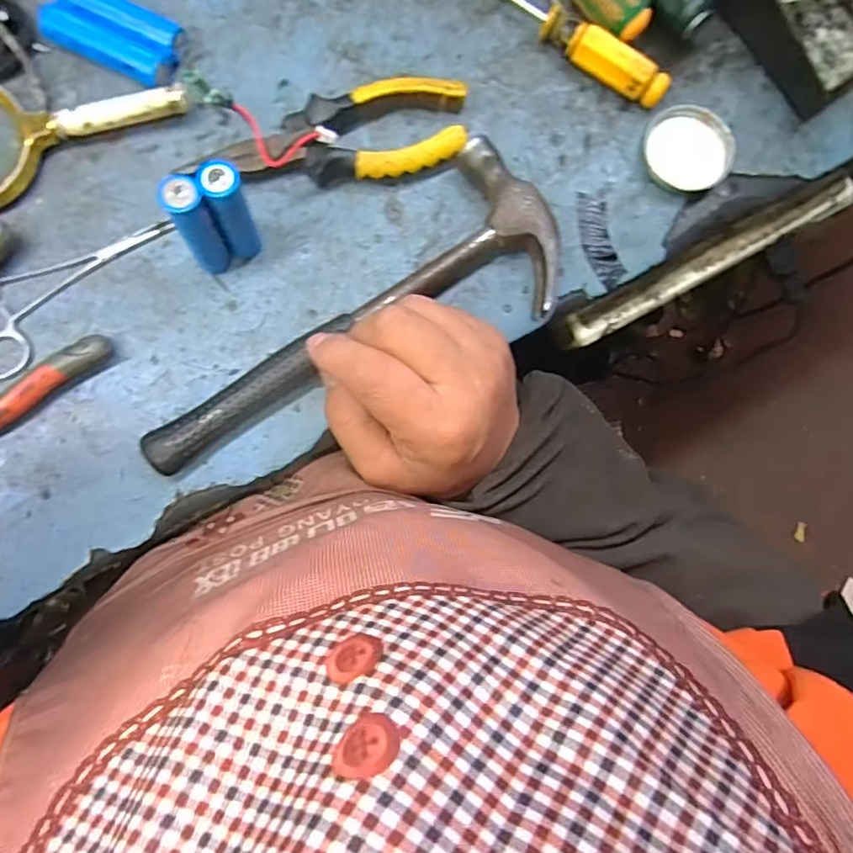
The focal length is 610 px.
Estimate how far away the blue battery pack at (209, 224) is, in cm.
30.5
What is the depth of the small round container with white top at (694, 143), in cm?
35.5
